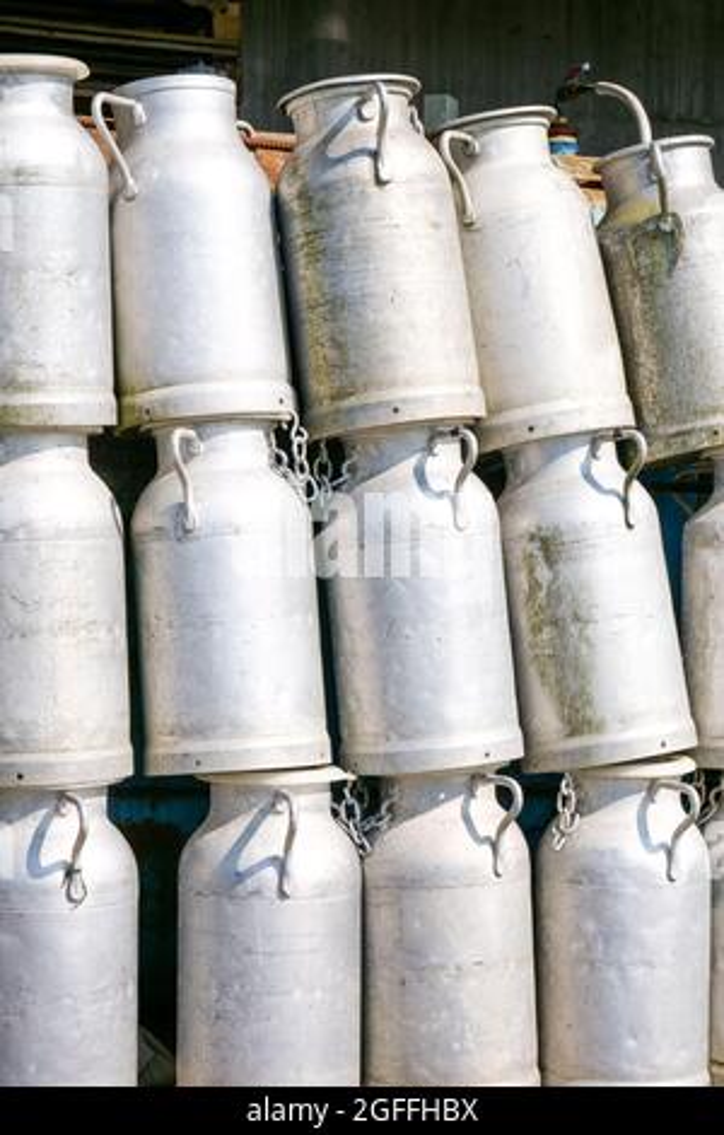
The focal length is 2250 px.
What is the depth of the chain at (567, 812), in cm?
466.0
